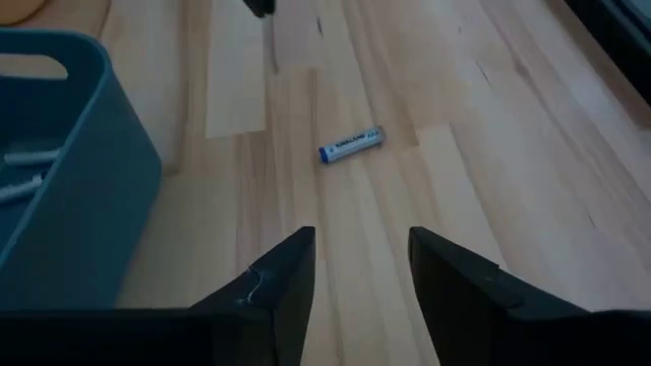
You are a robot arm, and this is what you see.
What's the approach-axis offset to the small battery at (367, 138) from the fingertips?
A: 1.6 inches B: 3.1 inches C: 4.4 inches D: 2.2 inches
C
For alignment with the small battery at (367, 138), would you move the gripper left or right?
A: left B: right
B
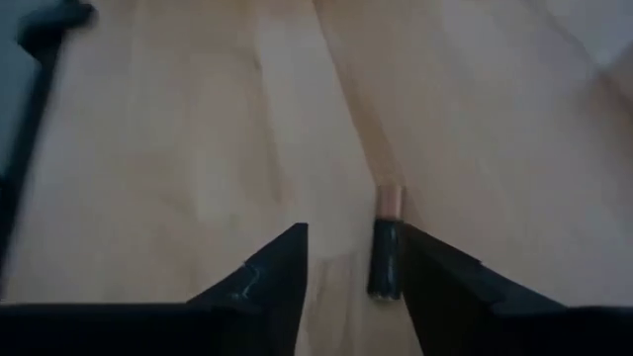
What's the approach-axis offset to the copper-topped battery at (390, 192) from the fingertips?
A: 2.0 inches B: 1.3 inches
A
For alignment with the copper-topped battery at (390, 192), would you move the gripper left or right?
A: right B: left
A
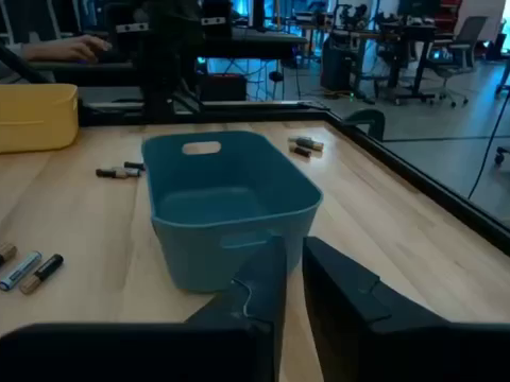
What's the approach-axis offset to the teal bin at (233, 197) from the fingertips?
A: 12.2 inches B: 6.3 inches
A
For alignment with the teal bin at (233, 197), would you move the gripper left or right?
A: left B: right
A
